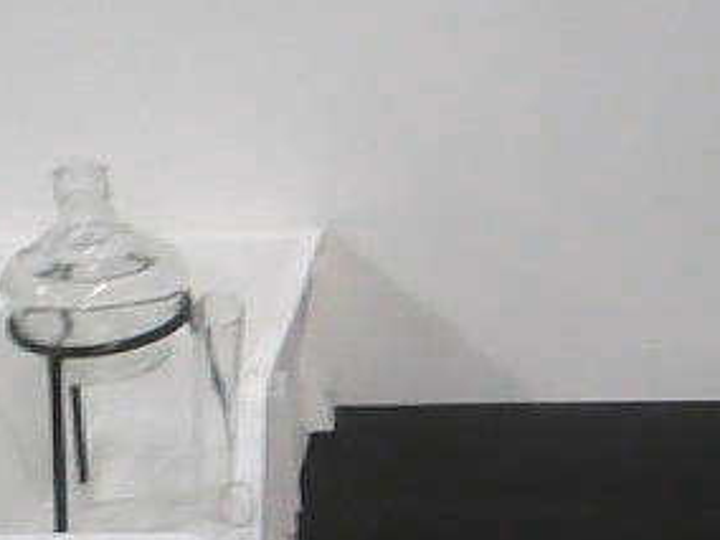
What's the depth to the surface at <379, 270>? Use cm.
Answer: 69.3 cm, roughly.
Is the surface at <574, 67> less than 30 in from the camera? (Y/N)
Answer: Y
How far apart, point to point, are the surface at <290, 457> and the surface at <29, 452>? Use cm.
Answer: Just about 14.5 cm.
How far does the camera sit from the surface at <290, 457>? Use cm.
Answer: The camera is 56.0 cm from the surface at <290, 457>.
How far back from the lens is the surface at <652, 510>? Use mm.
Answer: That's 605 mm.
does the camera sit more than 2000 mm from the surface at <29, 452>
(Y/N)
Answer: N
